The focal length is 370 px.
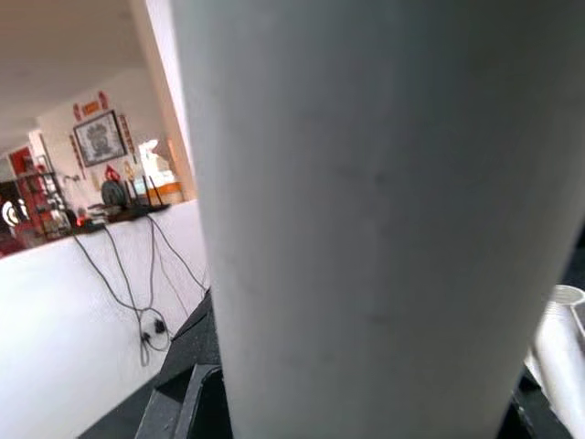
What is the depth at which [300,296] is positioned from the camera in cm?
5.1

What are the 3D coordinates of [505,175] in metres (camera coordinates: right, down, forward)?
(0.024, -0.005, 0.042)

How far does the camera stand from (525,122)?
40 mm

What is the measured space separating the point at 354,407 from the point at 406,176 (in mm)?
37

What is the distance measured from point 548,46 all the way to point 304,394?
0.178 feet

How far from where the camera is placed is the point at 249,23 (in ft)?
0.13

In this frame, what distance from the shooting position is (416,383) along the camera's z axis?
2.11 inches

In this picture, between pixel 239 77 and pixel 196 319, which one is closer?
pixel 239 77

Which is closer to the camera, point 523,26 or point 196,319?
point 523,26

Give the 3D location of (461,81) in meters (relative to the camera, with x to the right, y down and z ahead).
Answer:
(0.017, -0.014, 0.038)

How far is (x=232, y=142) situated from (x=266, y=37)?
13 millimetres

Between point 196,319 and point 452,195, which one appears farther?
point 196,319

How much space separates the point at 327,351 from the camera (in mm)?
53

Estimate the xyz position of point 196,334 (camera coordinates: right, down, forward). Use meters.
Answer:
(-0.019, 0.024, 0.074)

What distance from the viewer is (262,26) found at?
0.04 m

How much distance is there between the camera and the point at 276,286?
0.05 m

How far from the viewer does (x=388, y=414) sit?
0.06 m

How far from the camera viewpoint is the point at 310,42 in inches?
1.51
